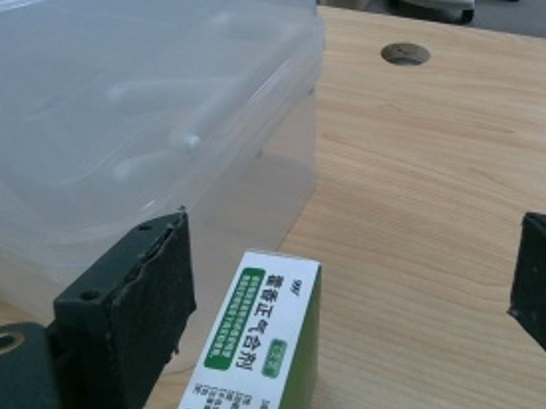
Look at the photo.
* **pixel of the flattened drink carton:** not visible
* **d(the carton seen at (253, 362), the spot at (378, 217)):** 0.18 metres
